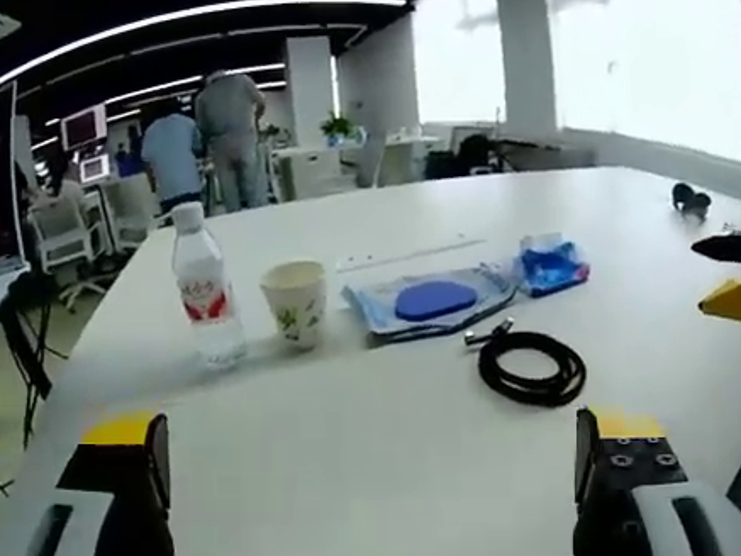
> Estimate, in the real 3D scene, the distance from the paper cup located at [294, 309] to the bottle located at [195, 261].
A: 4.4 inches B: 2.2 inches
A
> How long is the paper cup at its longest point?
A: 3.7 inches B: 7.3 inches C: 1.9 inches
A
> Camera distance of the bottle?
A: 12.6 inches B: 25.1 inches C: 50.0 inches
A
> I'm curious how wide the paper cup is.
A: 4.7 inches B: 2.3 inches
B
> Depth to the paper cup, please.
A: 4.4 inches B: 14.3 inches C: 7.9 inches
B
